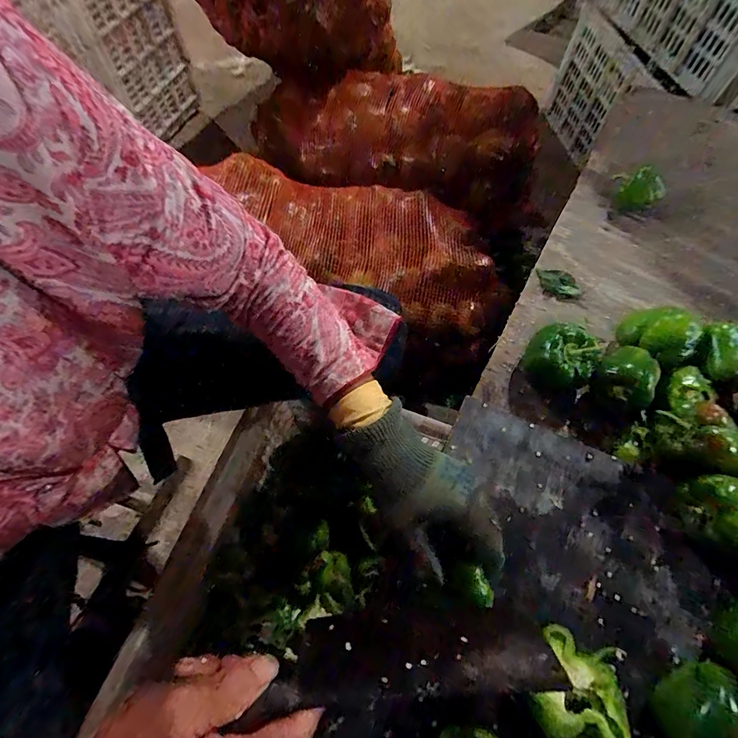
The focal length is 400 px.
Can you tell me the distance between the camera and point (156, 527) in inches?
28.07

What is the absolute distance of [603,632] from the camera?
14.21 inches

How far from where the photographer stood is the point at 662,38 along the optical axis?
0.91 meters

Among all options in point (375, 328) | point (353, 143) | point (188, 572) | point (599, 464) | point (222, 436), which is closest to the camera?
point (375, 328)

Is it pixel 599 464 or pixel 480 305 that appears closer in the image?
pixel 599 464

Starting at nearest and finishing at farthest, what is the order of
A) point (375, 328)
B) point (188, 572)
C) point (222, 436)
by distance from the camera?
1. point (375, 328)
2. point (188, 572)
3. point (222, 436)

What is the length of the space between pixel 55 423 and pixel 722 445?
546mm

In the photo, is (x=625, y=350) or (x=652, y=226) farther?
(x=652, y=226)

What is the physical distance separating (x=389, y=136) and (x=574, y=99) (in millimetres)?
646

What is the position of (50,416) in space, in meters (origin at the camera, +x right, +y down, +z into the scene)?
(-0.191, 0.028, 0.242)

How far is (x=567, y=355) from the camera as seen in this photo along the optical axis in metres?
0.44

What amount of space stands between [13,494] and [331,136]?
863 millimetres

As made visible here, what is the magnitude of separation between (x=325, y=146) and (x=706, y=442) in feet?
2.79

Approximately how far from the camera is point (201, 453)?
779mm

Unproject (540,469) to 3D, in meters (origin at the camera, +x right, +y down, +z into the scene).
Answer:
(0.181, 0.106, 0.426)

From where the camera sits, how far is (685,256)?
58.5 centimetres

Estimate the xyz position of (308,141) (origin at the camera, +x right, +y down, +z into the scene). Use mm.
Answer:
(-133, -497, 882)

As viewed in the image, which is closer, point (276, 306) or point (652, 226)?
point (276, 306)

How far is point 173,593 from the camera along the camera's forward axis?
0.46m

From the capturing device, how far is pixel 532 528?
398mm

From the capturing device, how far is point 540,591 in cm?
37.1

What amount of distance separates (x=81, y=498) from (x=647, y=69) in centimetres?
131.7

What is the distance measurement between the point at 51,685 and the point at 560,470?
0.52 metres
